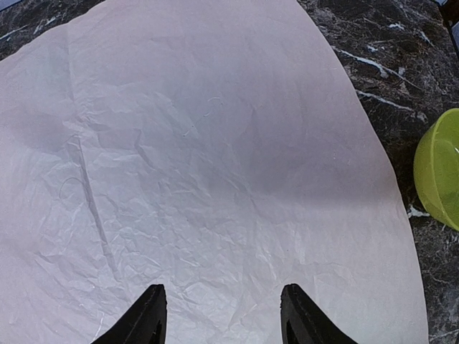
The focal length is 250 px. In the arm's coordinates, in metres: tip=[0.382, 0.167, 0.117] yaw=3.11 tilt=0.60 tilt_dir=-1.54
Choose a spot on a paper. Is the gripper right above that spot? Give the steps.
Paper: at (191, 150)
Spot straight below the gripper: (230, 254)
Error right in the image ≈ -0.032 m
Error up in the image ≈ 0.089 m
Image right, in the arm's axes = (cos(yaw), sin(yaw)) = (cos(3.11), sin(3.11)) = (-1.000, 0.032)
Image up, in the arm's axes = (-sin(yaw), cos(yaw)) = (-0.032, -1.000)
Move = error right * image right + error up * image up = -0.032 * (-1.000, 0.032) + 0.089 * (-0.032, -1.000) = (0.029, -0.090) m
New position = tip + move = (0.382, 0.167) + (0.029, -0.090) = (0.411, 0.077) m
Distance to move = sqrt(0.029^2 + (-0.090)^2) = 0.095 m
Lined up (within 0.02 m)? 0.095 >= 0.02, so no
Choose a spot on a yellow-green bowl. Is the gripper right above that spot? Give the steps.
Yellow-green bowl: at (437, 163)
Spot straight below the gripper: (230, 254)
Error right in the image ≈ 0.198 m
Error up in the image ≈ 0.070 m
Image right, in the arm's axes = (cos(yaw), sin(yaw)) = (cos(3.11), sin(3.11)) = (-1.000, 0.032)
Image up, in the arm's axes = (-sin(yaw), cos(yaw)) = (-0.032, -1.000)
Move = error right * image right + error up * image up = 0.198 * (-1.000, 0.032) + 0.070 * (-0.032, -1.000) = (-0.200, -0.064) m
New position = tip + move = (0.382, 0.167) + (-0.200, -0.064) = (0.182, 0.103) m
Distance to move = sqrt((-0.200)^2 + (-0.064)^2) = 0.210 m
Lined up (within 0.02 m)? 0.210 >= 0.02, so no
